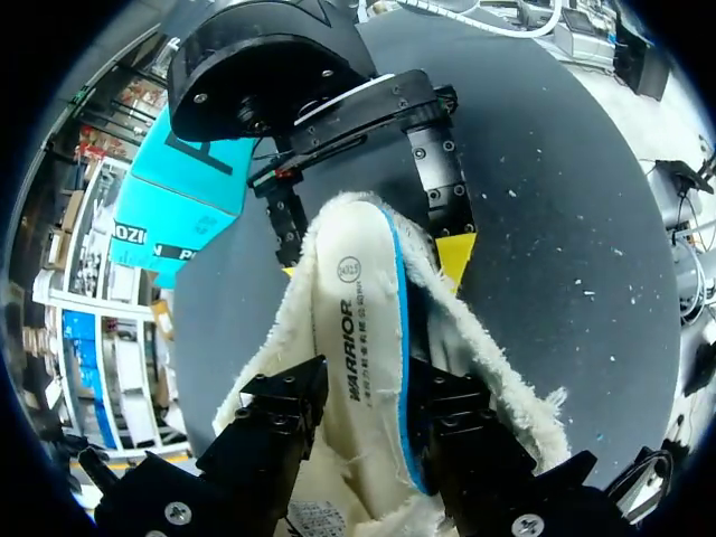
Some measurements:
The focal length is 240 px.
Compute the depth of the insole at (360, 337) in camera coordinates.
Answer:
104mm.
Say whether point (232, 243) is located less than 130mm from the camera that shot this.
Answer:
No.
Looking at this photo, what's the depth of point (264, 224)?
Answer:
211mm.
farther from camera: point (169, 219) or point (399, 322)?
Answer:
Point (169, 219).
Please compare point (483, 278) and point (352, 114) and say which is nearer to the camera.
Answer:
Point (352, 114).
